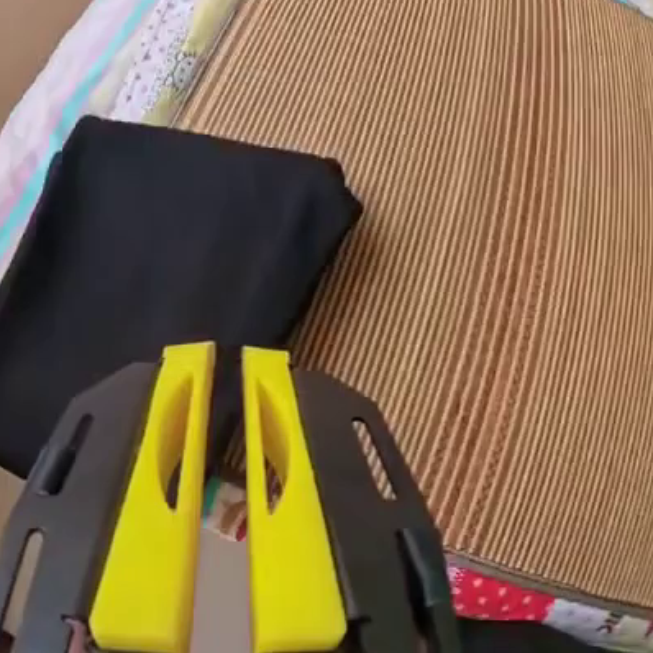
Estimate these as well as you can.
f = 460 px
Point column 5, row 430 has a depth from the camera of 35.1 centimeters.
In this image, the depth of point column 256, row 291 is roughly 36.4 centimeters.
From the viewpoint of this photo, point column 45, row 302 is 37.8 centimeters away.
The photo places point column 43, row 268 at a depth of 38.4 centimeters.
